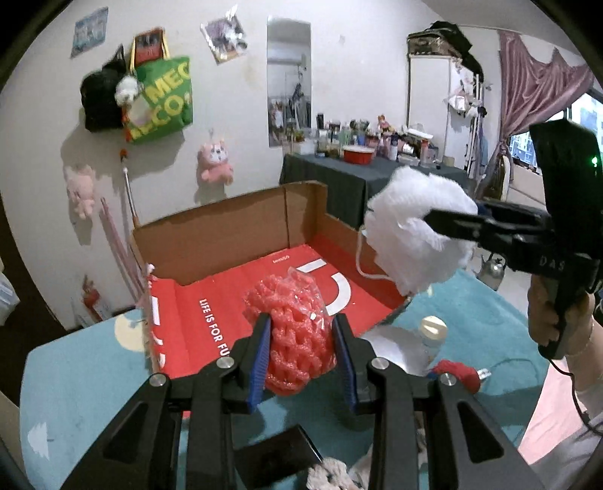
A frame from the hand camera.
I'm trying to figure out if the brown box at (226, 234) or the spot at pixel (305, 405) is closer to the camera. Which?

The spot at pixel (305, 405) is closest.

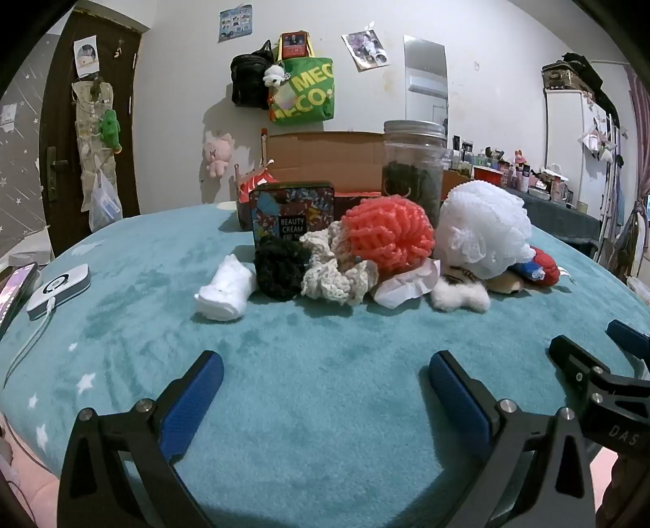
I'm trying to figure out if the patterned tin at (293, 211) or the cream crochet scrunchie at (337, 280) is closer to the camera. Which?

The cream crochet scrunchie is closest.

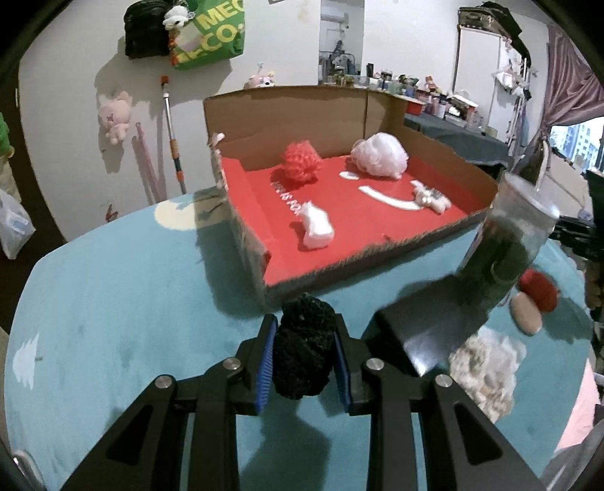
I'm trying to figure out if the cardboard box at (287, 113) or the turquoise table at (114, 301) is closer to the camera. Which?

The turquoise table is closest.

